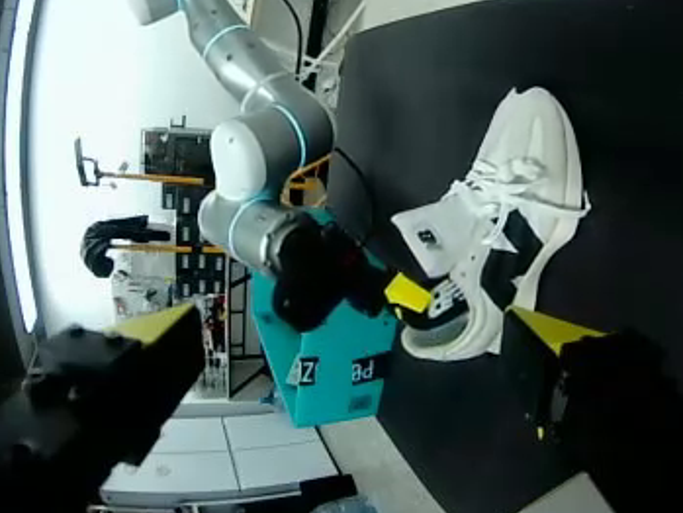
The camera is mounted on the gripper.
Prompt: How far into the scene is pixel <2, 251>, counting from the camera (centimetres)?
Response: 250

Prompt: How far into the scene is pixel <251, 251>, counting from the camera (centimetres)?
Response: 50

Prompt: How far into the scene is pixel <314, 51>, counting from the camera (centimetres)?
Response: 312

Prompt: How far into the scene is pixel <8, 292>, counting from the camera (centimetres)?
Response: 265

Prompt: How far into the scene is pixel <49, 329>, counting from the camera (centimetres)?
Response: 318

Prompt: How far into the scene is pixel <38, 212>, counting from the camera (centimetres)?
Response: 273

